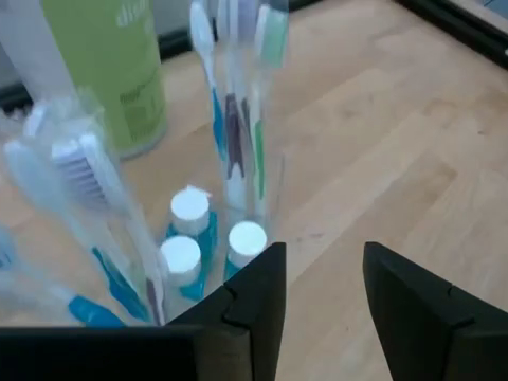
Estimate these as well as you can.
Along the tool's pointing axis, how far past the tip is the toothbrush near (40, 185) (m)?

0.026 m

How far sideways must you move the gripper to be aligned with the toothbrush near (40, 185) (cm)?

Left 10.6 cm

